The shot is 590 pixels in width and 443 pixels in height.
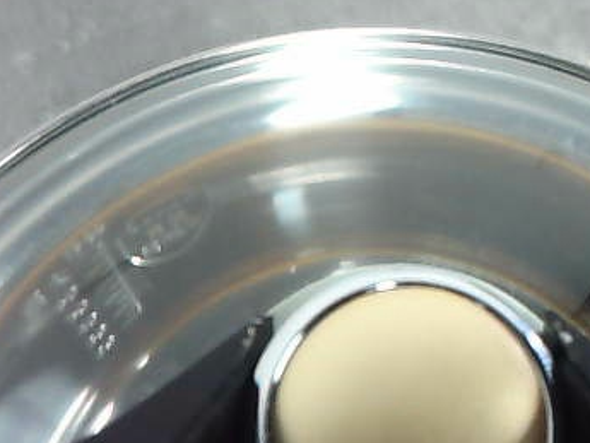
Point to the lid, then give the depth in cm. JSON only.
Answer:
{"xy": [154, 271], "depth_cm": 21.3}

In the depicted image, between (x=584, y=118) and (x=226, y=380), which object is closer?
(x=226, y=380)

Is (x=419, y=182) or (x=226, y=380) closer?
(x=226, y=380)

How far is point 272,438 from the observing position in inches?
3.98

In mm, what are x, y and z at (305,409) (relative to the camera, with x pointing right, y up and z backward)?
(1, -24, -100)

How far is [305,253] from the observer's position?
219 mm

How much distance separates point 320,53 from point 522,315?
0.385 feet

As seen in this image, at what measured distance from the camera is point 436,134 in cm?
20.5

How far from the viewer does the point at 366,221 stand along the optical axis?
8.47 inches

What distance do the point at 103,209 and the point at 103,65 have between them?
0.672 feet

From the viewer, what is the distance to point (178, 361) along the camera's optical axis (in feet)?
0.708

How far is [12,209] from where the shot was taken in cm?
19.8

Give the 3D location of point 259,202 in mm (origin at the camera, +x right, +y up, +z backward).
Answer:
(-10, 5, -214)

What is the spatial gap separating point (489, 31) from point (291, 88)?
21.2 cm

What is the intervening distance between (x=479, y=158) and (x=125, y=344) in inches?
4.16

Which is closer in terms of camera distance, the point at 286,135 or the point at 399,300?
the point at 399,300

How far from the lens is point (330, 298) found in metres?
0.108

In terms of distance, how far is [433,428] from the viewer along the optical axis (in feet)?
0.317
